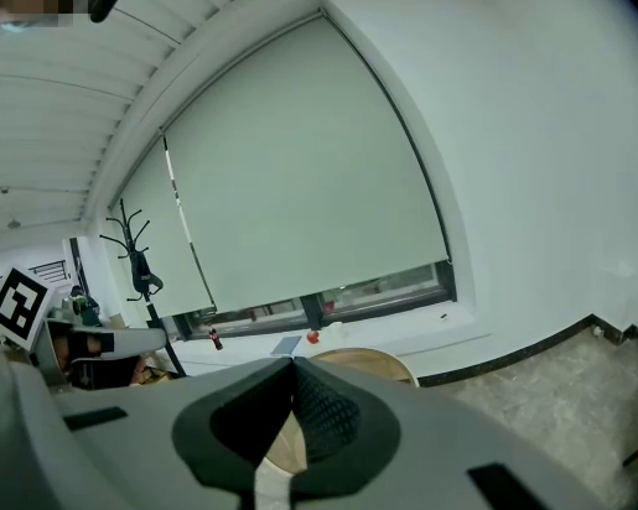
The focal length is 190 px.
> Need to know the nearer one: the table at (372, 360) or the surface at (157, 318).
The table at (372, 360).
